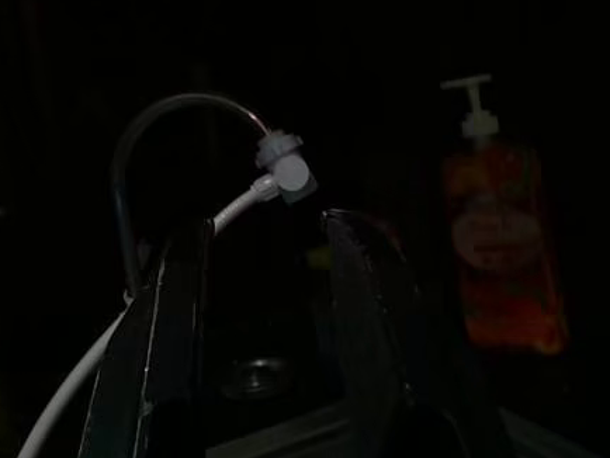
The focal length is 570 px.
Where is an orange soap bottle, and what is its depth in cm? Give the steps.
Location: (505, 262)
Opposite edges: (475, 76), (519, 347)
Size in pixels = √((519 - 475)² + (347 - 76)²) = 275 px
Actual size ≈ 26.3 cm
Depth = focal length × actual size / size in pixels = 570 × 26.3 / 275 = 54.5 cm
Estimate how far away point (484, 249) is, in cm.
54.8
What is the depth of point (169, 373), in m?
0.067
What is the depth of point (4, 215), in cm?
56.0
